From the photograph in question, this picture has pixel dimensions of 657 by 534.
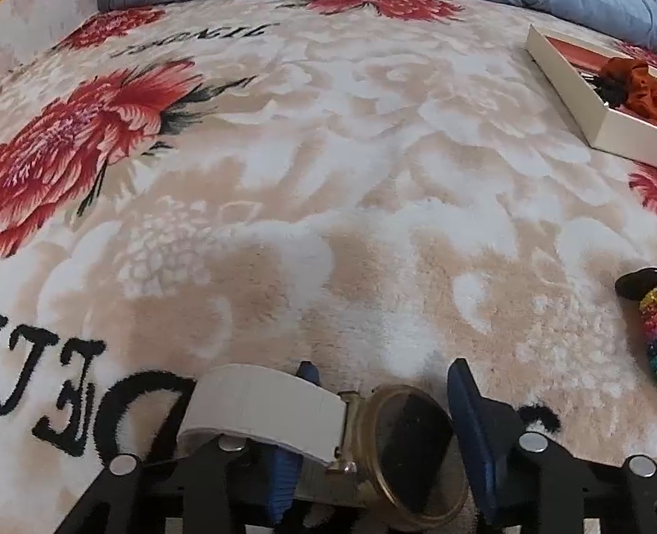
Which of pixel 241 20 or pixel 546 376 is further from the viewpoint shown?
pixel 241 20

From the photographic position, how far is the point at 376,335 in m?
0.135

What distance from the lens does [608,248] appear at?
15.7cm

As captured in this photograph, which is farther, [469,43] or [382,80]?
[469,43]

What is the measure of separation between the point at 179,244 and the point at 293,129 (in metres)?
0.105

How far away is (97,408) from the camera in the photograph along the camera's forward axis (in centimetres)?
11.3

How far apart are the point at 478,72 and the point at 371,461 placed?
0.332m

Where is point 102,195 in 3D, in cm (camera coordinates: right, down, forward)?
(-13.6, -4.2, 19.4)

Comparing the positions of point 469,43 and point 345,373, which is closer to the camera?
point 345,373

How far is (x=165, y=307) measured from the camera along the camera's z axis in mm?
144

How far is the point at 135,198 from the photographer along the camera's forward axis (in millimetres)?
188

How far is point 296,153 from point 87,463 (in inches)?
7.15

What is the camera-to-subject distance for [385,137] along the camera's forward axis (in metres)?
0.212

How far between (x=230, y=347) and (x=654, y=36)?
957 millimetres

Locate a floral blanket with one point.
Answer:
(321,145)

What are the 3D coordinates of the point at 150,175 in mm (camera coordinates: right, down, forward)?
(-105, -53, 200)

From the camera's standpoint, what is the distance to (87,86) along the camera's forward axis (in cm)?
33.9

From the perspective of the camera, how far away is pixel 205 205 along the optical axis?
18.1 centimetres

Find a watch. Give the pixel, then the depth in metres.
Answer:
(413, 455), 0.086 metres
